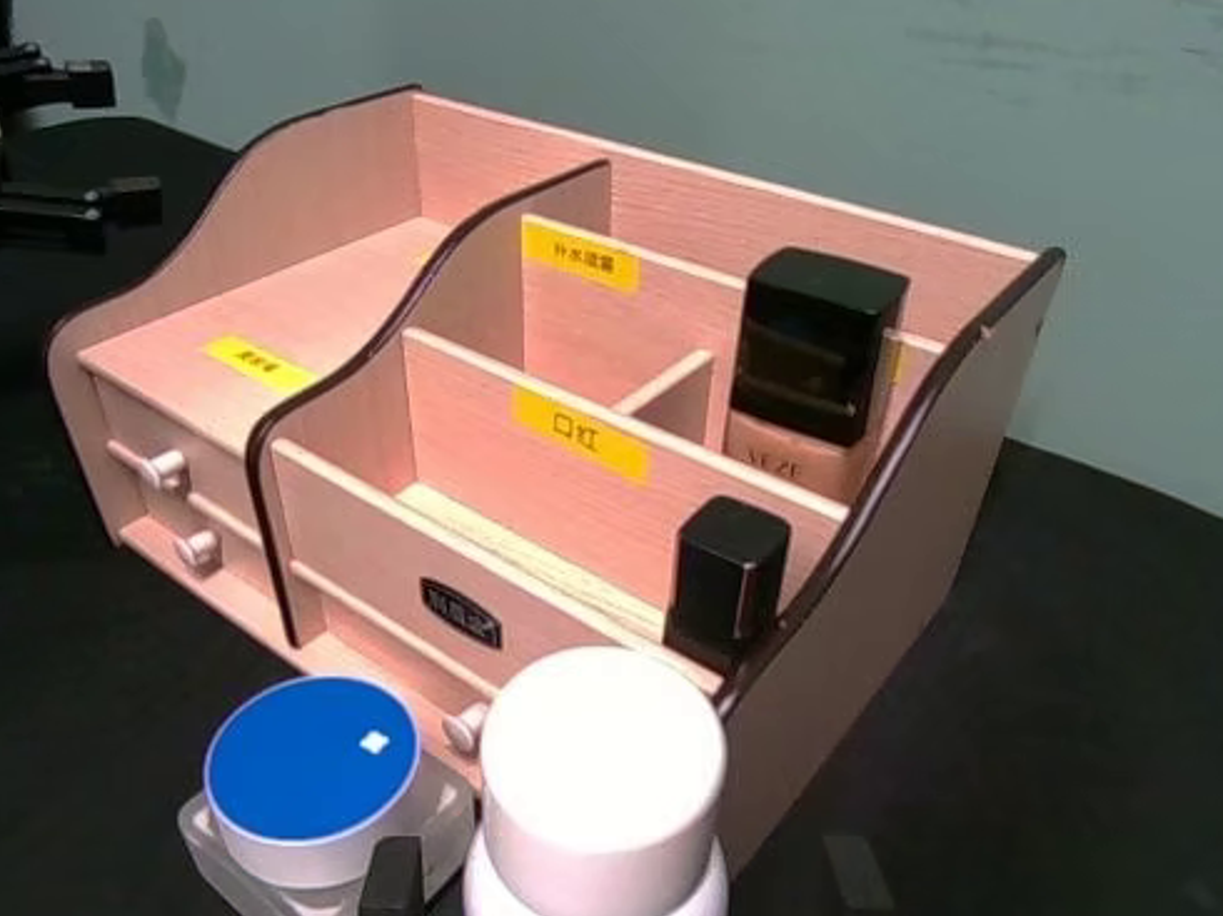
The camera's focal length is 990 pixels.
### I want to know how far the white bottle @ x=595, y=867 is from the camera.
5.1in.

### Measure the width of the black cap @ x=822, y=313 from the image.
1.4in.

